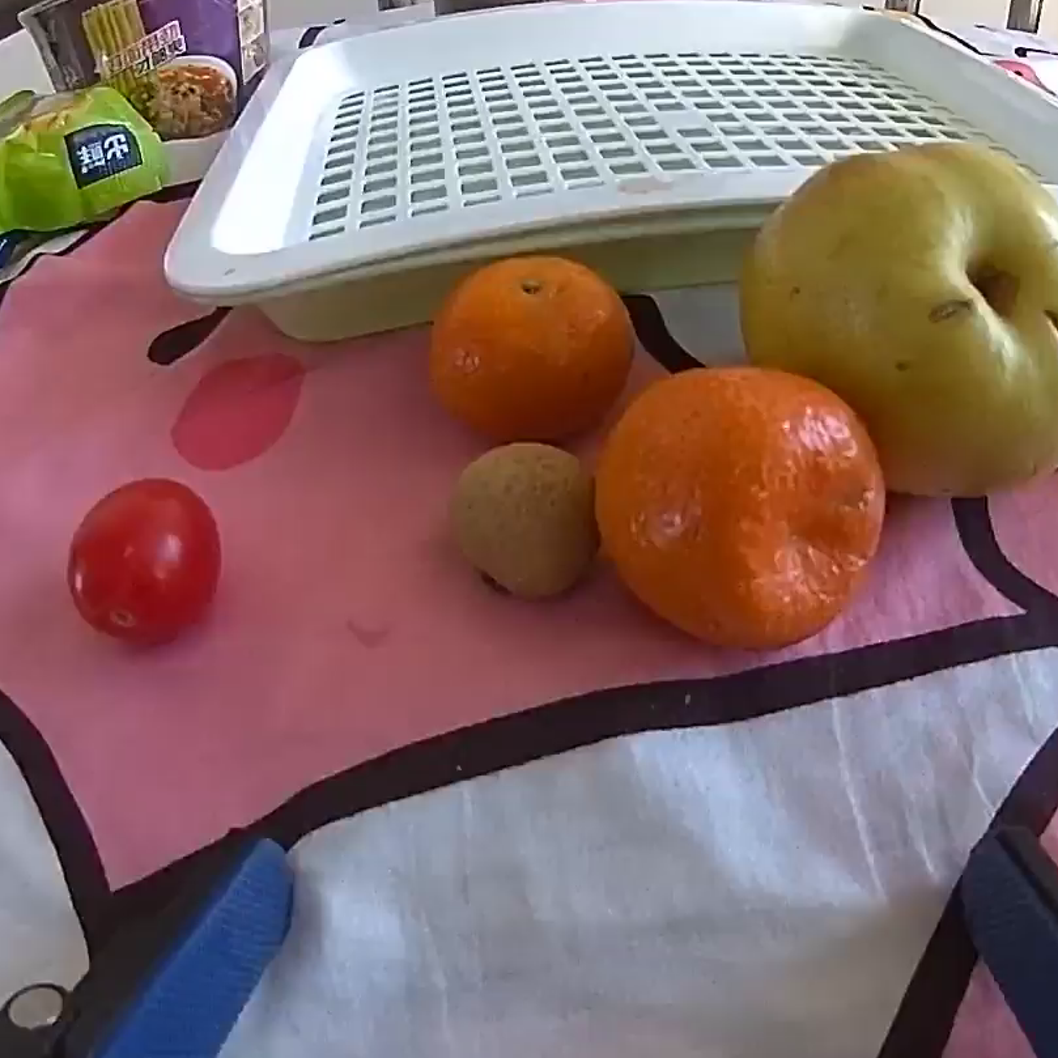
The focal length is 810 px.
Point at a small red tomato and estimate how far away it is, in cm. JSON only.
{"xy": [144, 557], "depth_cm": 12.1}
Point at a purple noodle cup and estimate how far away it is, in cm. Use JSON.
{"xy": [169, 29], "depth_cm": 24.1}
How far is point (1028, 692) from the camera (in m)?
0.13
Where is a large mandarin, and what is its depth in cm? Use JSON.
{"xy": [740, 506], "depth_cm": 10.7}
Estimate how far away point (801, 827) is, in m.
0.12
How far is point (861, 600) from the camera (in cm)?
14.1
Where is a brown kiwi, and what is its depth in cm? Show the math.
Position in the image: (522, 519)
Edge pixels: (517, 443), (529, 601)
Span in the image = √((529 − 517)² + (601 − 443)²) = 158 px
True span ≈ 2.7 cm
Depth = focal length × true span / span in the image = 810 × 2.7 / 158 = 13.8 cm
